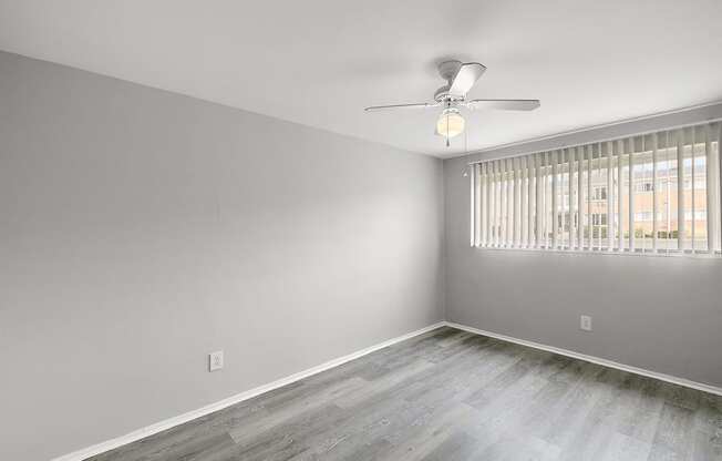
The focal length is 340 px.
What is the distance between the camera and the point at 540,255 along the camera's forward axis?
12.1 feet

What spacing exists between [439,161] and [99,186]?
12.0ft

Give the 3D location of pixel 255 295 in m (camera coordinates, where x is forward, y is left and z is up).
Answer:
(2.74, 0.85, -0.52)

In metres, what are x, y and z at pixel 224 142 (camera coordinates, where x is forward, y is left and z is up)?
(2.59, 1.04, 0.67)

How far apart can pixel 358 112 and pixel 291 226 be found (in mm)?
1112

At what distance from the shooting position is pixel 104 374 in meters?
2.07

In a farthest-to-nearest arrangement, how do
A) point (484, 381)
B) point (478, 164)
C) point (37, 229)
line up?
point (478, 164), point (484, 381), point (37, 229)

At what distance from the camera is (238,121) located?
8.77 ft

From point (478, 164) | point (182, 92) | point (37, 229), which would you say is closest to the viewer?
point (37, 229)

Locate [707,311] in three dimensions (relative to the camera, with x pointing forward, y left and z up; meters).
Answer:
(2.71, -2.74, -0.65)

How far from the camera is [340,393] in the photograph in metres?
2.73

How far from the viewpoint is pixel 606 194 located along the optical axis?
127 inches

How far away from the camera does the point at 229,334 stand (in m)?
2.60

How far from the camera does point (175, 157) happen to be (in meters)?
2.35

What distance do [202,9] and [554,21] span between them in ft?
5.22

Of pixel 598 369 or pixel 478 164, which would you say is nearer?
pixel 598 369

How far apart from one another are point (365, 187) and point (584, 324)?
255cm

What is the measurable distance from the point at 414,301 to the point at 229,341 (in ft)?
7.55

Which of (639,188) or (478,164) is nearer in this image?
(639,188)

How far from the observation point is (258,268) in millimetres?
2766

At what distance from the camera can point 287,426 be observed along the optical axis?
2297mm

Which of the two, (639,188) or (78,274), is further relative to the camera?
(639,188)

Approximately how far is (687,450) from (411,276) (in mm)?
2613
